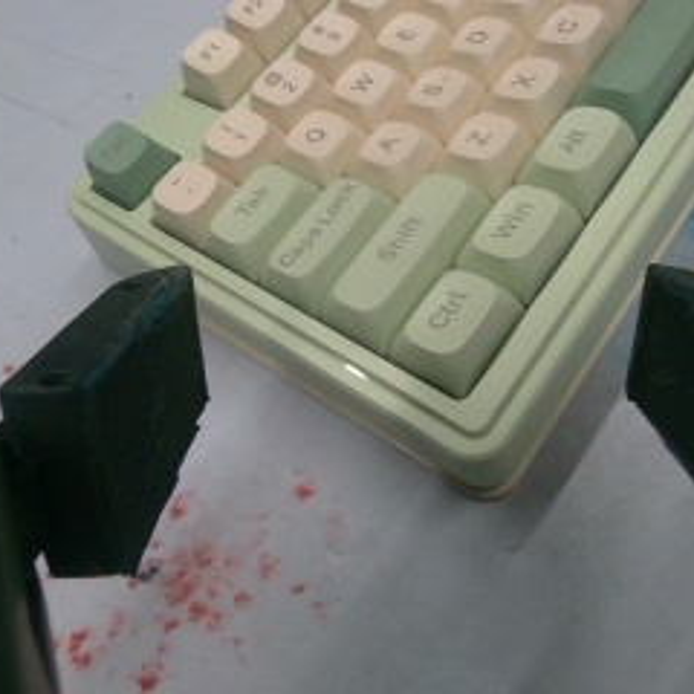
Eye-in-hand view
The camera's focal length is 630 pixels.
**How far should the jaws open to grab the Ctrl key? No need to be exact. Spell it out.**
Seventeen millimetres.

